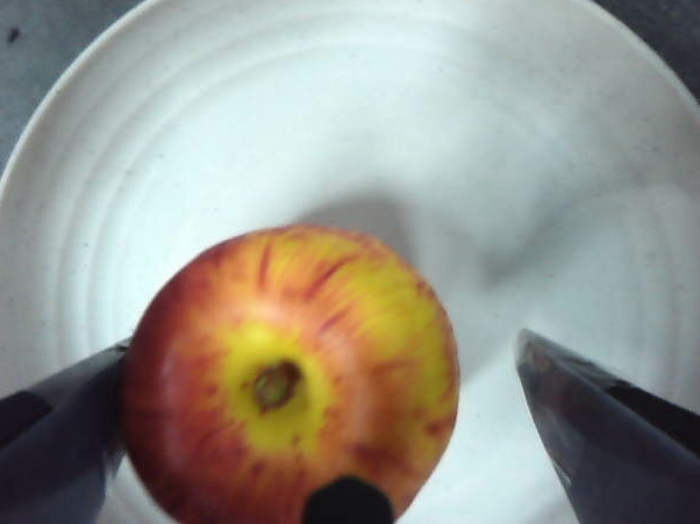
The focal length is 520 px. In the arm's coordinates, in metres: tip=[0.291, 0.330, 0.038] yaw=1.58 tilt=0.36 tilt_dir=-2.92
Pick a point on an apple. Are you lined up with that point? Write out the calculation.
Apple: at (288, 374)
Going straight down, the gripper lands at: (339, 344)
Error right in the picture ≈ -0.006 m
Error up in the picture ≈ 0.003 m
Picture right, in the arm's axes = (cos(yaw), sin(yaw)) = (cos(1.58), sin(1.58)) = (-0.009, 1.000)
Picture up, in the arm's axes = (-sin(yaw), cos(yaw)) = (-1.000, -0.009)
Move = error right × picture right + error up × picture up = -0.006 × (-0.009, 1.000) + 0.003 × (-1.000, -0.009) = (-0.003, -0.006) m
Target = tip + move = (0.291, 0.330) + (-0.003, -0.006) = (0.288, 0.324) m
Length of the move = √((-0.003)² + (-0.006)²) = 0.007 m
Lined up (within 0.02 m)? 0.007 < 0.02, so yes
